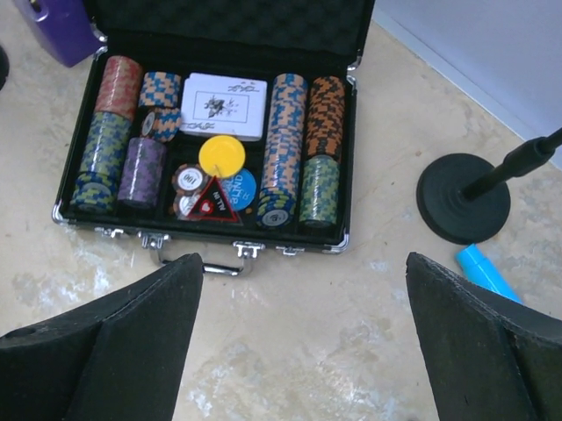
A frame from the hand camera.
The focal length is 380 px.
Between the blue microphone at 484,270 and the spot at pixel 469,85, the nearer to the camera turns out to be the blue microphone at 484,270.
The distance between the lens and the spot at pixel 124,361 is 8.7 centimeters.
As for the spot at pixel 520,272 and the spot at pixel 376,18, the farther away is the spot at pixel 376,18.
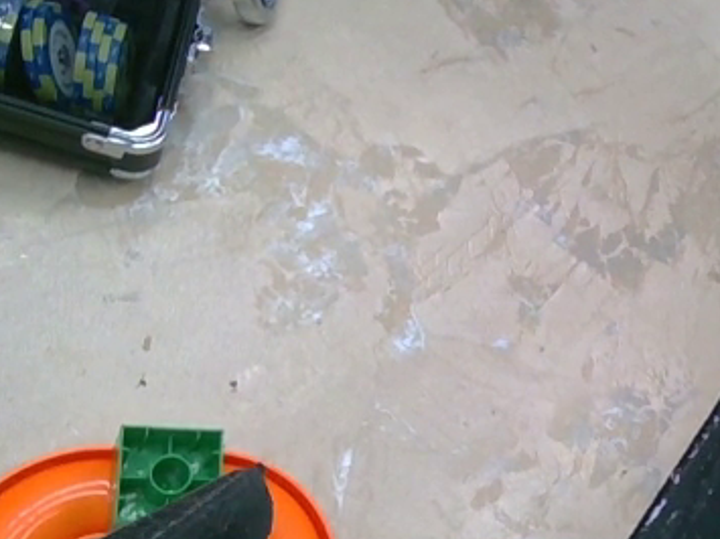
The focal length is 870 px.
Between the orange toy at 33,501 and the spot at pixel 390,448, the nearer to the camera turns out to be the orange toy at 33,501.
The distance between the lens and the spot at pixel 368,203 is 42.1 centimeters.
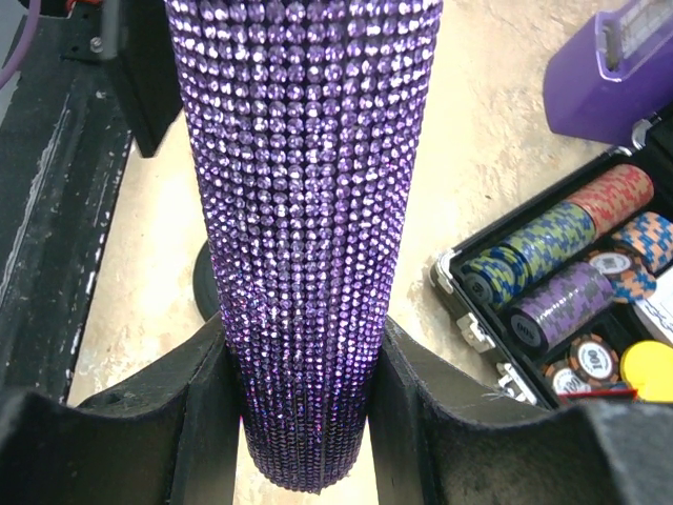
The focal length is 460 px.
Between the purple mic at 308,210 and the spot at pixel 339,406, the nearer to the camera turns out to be the purple mic at 308,210.
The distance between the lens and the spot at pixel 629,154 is 39.6 centimeters.
